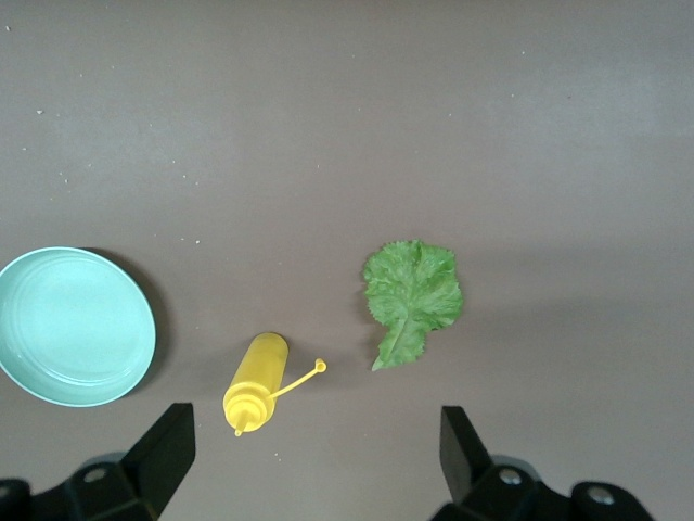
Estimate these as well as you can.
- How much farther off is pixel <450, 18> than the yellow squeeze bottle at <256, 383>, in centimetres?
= 6.2
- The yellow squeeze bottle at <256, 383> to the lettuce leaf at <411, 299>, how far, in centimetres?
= 20.6
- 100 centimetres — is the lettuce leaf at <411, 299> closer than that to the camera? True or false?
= True.
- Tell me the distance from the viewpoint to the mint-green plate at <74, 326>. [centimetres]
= 51.1
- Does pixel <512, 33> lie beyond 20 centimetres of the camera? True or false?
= True.
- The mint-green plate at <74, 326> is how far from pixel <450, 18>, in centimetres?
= 56.7
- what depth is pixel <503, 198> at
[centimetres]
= 49.0
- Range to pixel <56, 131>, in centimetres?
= 47.3
